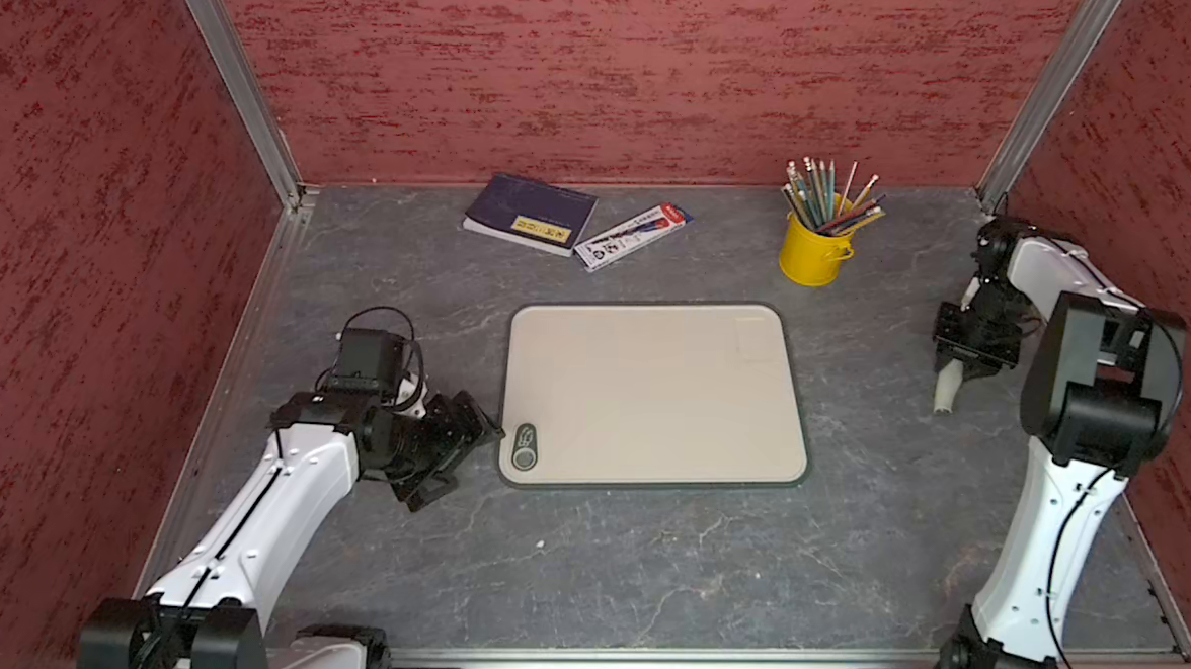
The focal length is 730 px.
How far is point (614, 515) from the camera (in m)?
0.885
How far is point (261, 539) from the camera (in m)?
0.480
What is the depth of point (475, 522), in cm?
88.1
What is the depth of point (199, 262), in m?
1.010
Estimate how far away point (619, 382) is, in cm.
99.7
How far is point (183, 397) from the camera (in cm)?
97.5
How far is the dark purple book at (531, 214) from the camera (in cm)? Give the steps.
Physical size ≈ 18.9 cm
Opposite edges: (476, 201), (586, 228)
Size in the image = √((586 - 476)² + (228 - 201)²) = 113 px
Depth = focal length × physical size / size in the image = 730 × 18.9 / 113 = 122.1 cm
